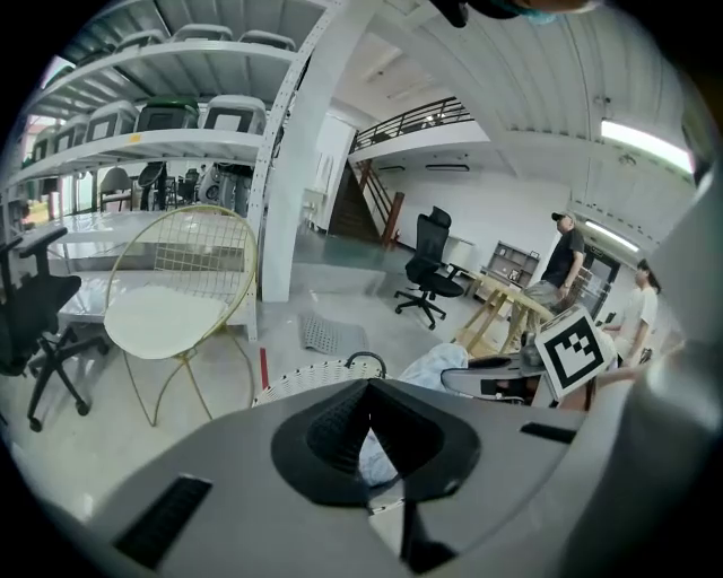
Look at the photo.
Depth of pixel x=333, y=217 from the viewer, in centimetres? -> 312.6 centimetres.
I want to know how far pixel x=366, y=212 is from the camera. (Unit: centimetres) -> 447.3 centimetres.
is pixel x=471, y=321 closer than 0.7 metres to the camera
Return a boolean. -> False
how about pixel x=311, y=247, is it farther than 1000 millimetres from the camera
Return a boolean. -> True
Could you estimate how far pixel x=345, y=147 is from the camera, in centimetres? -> 257.6 centimetres.
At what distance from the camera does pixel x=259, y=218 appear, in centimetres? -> 63.2 centimetres.
